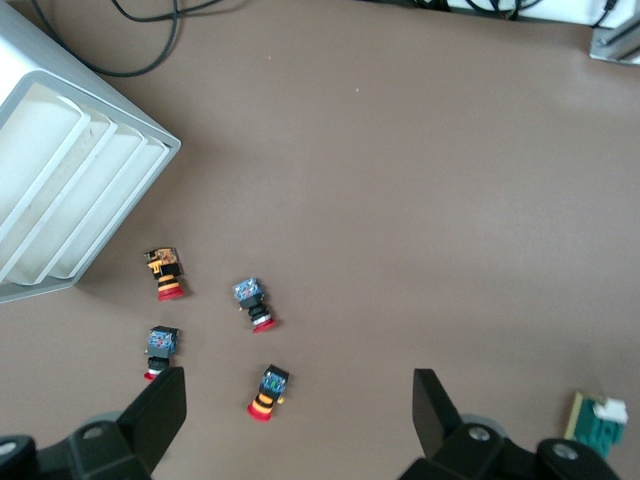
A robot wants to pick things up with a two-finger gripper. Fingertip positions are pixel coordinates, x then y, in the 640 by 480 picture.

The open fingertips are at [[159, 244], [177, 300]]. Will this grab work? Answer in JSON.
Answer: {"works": true}

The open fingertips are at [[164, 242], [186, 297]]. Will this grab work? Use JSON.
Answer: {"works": true}

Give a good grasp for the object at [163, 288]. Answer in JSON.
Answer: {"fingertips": [[147, 277], [192, 267]]}

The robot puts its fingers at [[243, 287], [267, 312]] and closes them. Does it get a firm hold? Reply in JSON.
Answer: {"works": false, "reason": "too_narrow"}

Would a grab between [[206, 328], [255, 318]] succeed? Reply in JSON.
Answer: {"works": false, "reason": "finger_hits_object"}

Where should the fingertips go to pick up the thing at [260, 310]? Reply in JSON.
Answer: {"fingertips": [[240, 310], [272, 296]]}

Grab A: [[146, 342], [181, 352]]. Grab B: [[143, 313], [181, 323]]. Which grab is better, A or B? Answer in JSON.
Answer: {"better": "A", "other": "slips"}

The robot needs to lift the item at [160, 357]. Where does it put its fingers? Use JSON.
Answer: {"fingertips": [[144, 339], [184, 352]]}

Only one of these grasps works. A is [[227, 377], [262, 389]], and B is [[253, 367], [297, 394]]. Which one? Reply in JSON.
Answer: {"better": "B", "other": "finger_hits_object"}

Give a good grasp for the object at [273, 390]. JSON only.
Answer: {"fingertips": [[253, 381], [289, 400]]}

